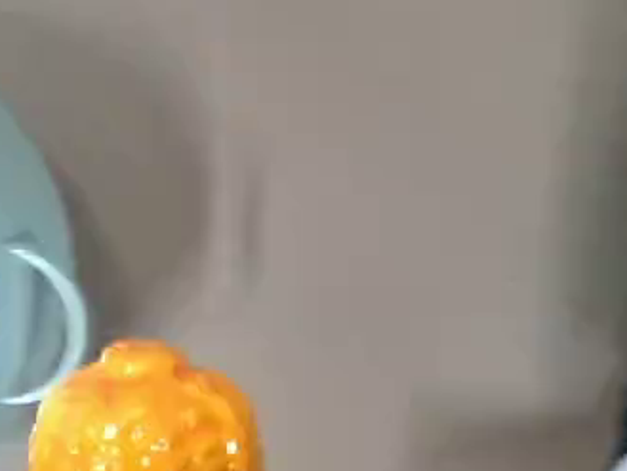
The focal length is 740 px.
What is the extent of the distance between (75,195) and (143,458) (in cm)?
34.6

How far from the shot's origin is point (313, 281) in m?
0.436

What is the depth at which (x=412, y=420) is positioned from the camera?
1.452ft

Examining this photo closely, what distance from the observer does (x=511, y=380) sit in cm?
44.3

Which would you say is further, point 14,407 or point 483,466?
point 483,466

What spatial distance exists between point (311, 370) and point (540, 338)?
131 millimetres

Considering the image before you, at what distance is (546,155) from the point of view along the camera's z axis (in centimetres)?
43.5

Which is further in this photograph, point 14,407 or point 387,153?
point 387,153

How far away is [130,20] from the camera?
422mm

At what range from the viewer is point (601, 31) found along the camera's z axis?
1.417 ft

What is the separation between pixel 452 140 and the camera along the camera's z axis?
0.433m

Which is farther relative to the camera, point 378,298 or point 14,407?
point 378,298

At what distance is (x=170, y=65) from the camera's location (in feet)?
1.392

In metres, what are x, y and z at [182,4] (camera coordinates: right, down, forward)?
(-0.075, -0.128, 0.422)

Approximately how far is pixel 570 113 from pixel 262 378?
0.225 meters

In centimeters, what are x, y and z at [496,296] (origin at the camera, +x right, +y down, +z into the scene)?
(10.2, 3.6, 44.0)

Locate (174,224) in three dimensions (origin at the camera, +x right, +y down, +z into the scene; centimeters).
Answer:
(-8.2, -0.7, 43.0)

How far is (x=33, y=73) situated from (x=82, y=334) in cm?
17.6

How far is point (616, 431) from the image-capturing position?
446 millimetres

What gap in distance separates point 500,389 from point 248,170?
194 mm

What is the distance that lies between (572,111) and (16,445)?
14.95 inches
